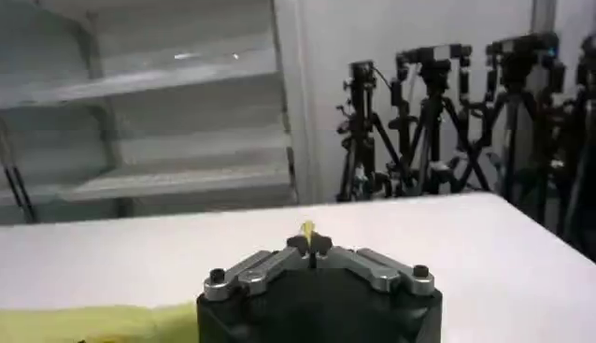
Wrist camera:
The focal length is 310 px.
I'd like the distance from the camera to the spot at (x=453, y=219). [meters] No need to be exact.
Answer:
about 0.48 meters
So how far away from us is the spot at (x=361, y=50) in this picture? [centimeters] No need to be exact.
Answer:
about 144 centimeters
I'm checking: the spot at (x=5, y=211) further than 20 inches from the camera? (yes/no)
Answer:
yes
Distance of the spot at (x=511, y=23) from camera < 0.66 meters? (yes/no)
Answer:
no
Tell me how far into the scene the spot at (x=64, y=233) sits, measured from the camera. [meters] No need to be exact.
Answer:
about 0.62 meters
